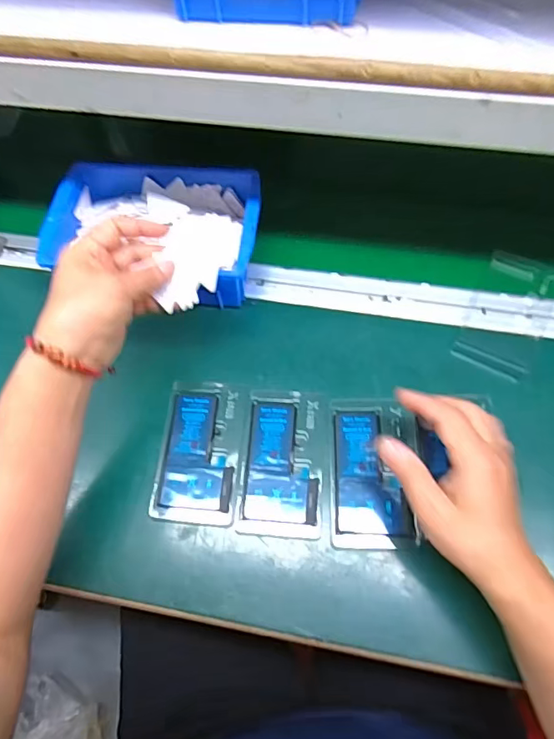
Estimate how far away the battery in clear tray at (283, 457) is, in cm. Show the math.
Opposite edges: (292, 392), (279, 538)
True size ≈ 12.7 cm
Size in the image = √((292 − 279)² + (538 − 392)²) = 147 px
Focal length ≈ 500 px
Distance = focal length × true size ÷ size in the image = 500 × 12.7 ÷ 147 = 43.2 cm
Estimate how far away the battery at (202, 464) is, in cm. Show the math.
Opposite edges: (205, 383), (190, 524)
True size ≈ 12.6 cm
Size in the image = √((205 − 190)² + (524 − 383)²) = 142 px
Distance = focal length × true size ÷ size in the image = 500 × 12.6 ÷ 142 = 44.4 cm
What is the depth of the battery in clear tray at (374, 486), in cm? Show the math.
Opposite edges: (376, 402), (376, 550)
True size ≈ 12.7 cm
Size in the image = 550 − 402 = 148 px
Distance = focal length × true size ÷ size in the image = 500 × 12.7 ÷ 148 = 42.9 cm
